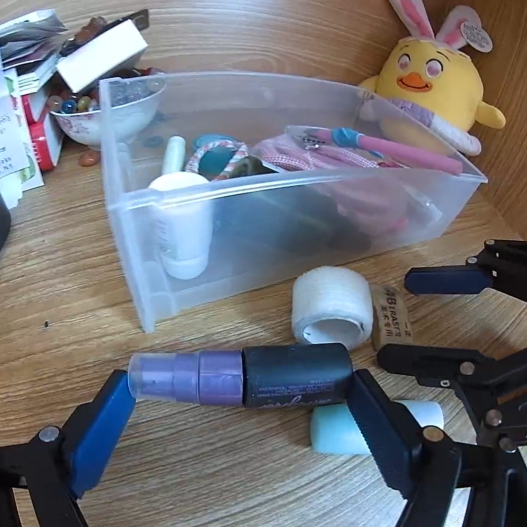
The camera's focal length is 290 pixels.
Query: On a slide of this picture viewed from its printed side, which way from the purple cap at (x=208, y=376) is the white gauze roll, left or right?
Result: right
Query: Seen from the camera, is the motion right or left when the hand shifts sideways from where the white gauze roll is to where the purple cap at (x=208, y=376) is?
Result: left
